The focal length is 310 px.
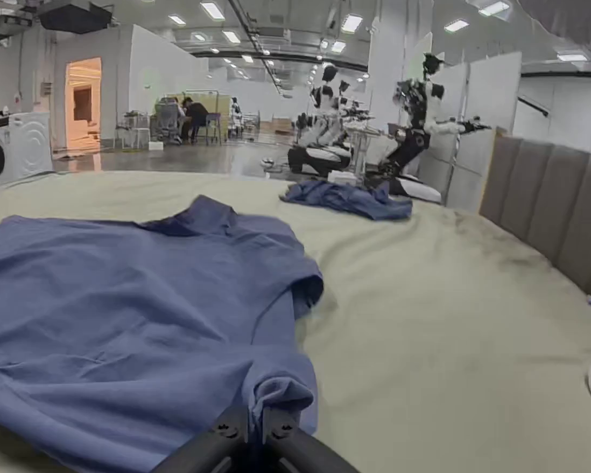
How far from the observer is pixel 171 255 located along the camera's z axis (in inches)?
14.72

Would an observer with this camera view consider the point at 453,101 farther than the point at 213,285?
Yes

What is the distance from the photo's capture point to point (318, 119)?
13.166 ft

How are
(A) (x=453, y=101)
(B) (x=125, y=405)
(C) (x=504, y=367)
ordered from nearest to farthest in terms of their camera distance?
(B) (x=125, y=405) → (C) (x=504, y=367) → (A) (x=453, y=101)

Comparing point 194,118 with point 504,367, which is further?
point 194,118

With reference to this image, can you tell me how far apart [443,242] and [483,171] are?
257.1 centimetres

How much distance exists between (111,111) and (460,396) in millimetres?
8054

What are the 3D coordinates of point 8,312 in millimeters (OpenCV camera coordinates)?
(-276, 62, 201)

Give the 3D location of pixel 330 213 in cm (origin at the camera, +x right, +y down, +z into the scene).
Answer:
(8.4, -5.6, 74.3)

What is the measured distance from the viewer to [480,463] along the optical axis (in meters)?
0.166

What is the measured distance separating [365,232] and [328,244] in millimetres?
127

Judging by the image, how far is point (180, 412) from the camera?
0.144m

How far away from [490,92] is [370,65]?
3.785 m

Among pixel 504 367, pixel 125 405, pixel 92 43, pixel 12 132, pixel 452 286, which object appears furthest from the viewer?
pixel 92 43

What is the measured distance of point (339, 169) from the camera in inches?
166.82

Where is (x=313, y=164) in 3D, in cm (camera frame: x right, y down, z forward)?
(25.5, -98.3, 411.7)

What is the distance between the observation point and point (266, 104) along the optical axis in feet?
23.573

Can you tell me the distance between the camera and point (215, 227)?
47.5cm

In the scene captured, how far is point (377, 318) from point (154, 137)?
279.92 inches

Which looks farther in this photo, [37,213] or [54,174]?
[54,174]

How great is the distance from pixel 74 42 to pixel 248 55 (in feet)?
14.522

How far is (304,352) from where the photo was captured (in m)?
0.269

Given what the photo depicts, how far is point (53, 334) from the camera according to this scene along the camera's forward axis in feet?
0.629
